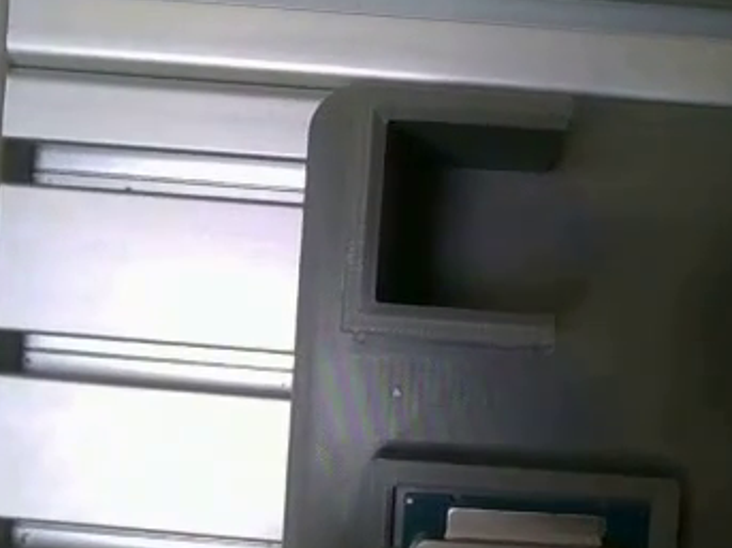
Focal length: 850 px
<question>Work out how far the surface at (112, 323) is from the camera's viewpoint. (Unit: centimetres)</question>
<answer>18.1 centimetres.</answer>
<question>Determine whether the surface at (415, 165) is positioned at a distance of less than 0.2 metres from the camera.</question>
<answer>Yes.</answer>
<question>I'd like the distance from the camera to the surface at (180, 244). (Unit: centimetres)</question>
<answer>18.0 centimetres.</answer>
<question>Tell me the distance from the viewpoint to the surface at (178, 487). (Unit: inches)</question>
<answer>7.0 inches.</answer>
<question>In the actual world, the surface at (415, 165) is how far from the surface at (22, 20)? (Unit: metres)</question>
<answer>0.089 metres.</answer>
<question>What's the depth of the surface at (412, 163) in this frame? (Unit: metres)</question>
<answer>0.160 metres.</answer>
